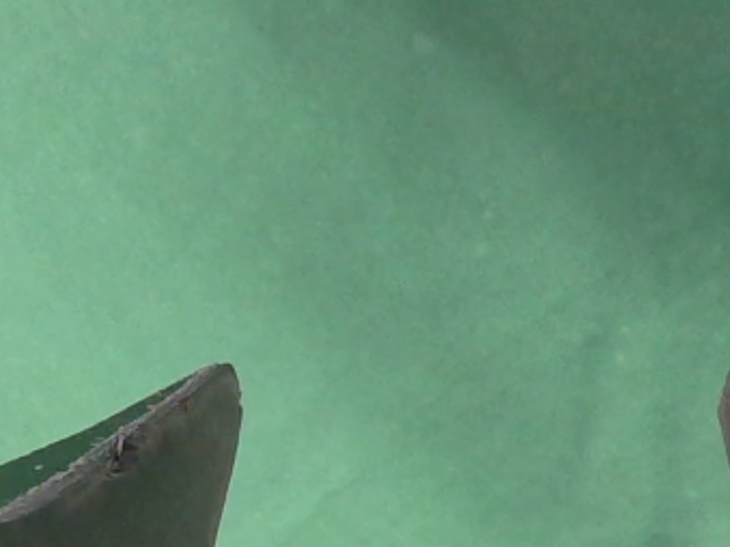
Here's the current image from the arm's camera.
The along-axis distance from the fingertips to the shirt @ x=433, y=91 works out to 2.9 inches.
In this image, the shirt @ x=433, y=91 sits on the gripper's left.
